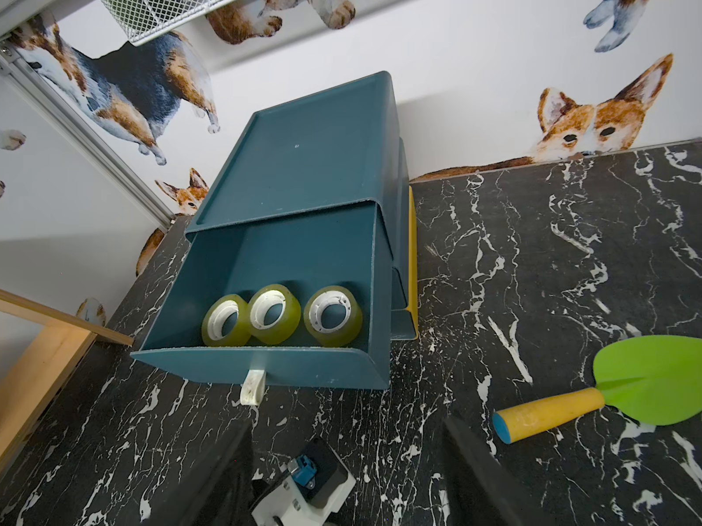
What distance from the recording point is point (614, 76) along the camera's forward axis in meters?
0.412

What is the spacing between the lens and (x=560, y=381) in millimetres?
307

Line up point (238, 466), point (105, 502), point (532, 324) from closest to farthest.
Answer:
point (238, 466)
point (532, 324)
point (105, 502)

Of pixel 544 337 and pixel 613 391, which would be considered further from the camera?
pixel 544 337

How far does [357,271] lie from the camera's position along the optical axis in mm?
277

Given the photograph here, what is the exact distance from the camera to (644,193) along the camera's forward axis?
39.9cm

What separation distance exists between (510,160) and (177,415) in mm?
662

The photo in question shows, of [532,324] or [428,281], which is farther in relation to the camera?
[428,281]

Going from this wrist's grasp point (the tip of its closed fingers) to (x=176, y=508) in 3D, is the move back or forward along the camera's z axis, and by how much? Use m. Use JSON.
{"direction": "back", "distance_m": 0.034}

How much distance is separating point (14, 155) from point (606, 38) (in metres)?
0.976

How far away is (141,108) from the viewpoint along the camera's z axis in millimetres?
589

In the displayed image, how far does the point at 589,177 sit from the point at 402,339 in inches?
14.20

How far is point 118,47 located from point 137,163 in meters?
0.254

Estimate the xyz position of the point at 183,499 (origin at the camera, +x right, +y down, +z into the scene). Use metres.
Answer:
(-0.037, 0.048, 0.063)

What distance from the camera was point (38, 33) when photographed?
51.3 cm

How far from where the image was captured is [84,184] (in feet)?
2.121

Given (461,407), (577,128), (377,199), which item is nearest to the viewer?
(377,199)

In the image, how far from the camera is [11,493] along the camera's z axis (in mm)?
443

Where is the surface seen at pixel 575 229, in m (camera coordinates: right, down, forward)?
(0.302, -0.042, 0.401)

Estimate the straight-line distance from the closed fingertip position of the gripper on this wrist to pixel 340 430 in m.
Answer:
0.284

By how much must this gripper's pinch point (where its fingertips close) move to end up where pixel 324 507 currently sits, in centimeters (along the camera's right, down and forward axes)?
(-1.8, 10.8, 10.8)

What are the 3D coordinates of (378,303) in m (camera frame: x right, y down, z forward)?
(0.018, 0.025, 0.196)

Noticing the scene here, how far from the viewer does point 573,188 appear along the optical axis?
439 millimetres

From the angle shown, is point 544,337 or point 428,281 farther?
point 428,281

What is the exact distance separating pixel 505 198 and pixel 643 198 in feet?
0.532

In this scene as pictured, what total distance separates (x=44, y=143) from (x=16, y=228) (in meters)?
0.167

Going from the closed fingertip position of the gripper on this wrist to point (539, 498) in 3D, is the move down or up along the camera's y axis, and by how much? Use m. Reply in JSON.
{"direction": "down", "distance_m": 0.142}
